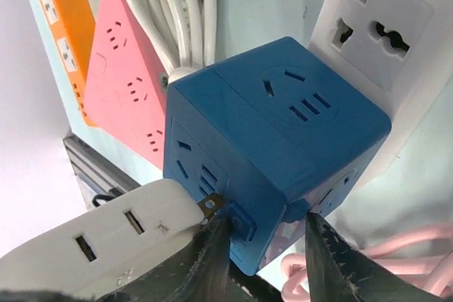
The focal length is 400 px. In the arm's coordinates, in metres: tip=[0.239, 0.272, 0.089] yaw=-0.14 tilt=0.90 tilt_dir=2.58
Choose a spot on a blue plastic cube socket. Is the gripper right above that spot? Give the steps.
Blue plastic cube socket: pixel (276, 131)
Spot straight below the gripper: (268, 219)
Gap right in the image ≈ 0.002 m
Gap up in the image ≈ 0.037 m
Image right, in the arm's axes = (cos(yaw), sin(yaw)) = (cos(-0.14), sin(-0.14)) = (0.990, -0.140)
Image up, in the arm's axes = (-sin(yaw), cos(yaw)) = (0.140, 0.990)
Move = gap right × image right + gap up × image up = 0.002 × (0.990, -0.140) + 0.037 × (0.140, 0.990) = (0.007, 0.036) m
Goal = tip + move = (0.239, 0.272) + (0.007, 0.036) = (0.246, 0.308) m
Distance to move = √(0.007² + 0.036²) = 0.037 m
Lined up (within 0.02 m)? 0.037 ≥ 0.02, so no
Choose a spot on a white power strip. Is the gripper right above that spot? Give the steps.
White power strip: pixel (412, 1)
Spot straight below the gripper: (268, 219)
Gap right in the image ≈ 0.017 m
Gap up in the image ≈ 0.074 m
Image right, in the arm's axes = (cos(yaw), sin(yaw)) = (cos(-0.14), sin(-0.14)) = (0.990, -0.140)
Image up, in the arm's axes = (-sin(yaw), cos(yaw)) = (0.140, 0.990)
Move = gap right × image right + gap up × image up = 0.017 × (0.990, -0.140) + 0.074 × (0.140, 0.990) = (0.027, 0.071) m
Goal = tip + move = (0.239, 0.272) + (0.027, 0.071) = (0.266, 0.343) m
Distance to move = √(0.027² + 0.071²) = 0.076 m
Lined up (within 0.02 m)? 0.076 ≥ 0.02, so no
